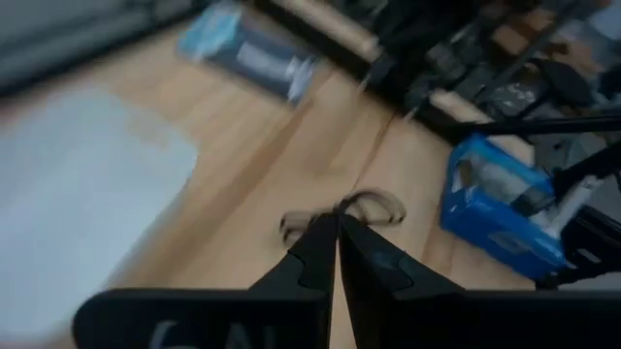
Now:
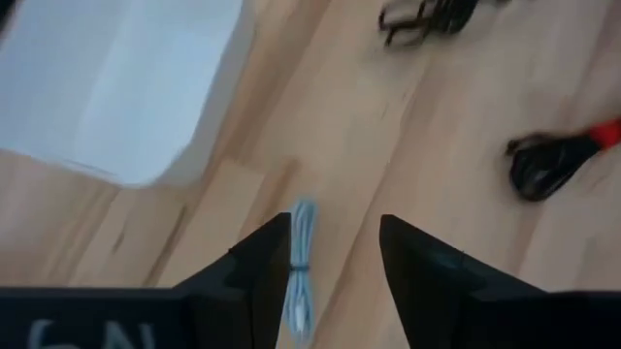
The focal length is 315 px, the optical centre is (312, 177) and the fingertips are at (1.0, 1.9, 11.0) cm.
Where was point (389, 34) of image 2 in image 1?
[286, 232]
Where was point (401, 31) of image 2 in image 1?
[294, 232]
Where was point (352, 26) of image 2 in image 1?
[259, 222]
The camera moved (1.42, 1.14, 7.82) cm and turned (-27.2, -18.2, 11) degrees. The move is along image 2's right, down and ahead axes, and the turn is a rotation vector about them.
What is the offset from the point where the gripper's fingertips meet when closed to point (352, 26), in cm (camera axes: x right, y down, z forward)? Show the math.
Same point in image 1: (259, 222)
Lens distortion: small
With the camera's turn undone = (259, 222) rotated by (27.2, 18.2, -11) degrees = (356, 68)
Parallax in y = 68 - 26 = 42 px
Pixels from centre = 68 - 177 = -109 px
Depth = (focal length * move down - pixels from centre * move ahead) / parallax = (315 * 1.14 - (-109) * 7.82) / 42 = (359.1 - (-852.38)) / 42 = 1211.48 / 42 = 28.8 cm
Right of the camera = (x - centre x) * depth / focal length = (352 - 312) * 28.8 / 315 = 3.7 cm
Down from the camera = (y - centre y) * depth / focal length = (26 - 177) * 28.8 / 315 = -13.8 cm
From the fingertips = (right, down, depth) - fingertips = (3.7, -13.8, 28.8) - (1.0, 1.9, 11.0) = (2.7, -15.7, 17.8) cm
Between the fingers? no
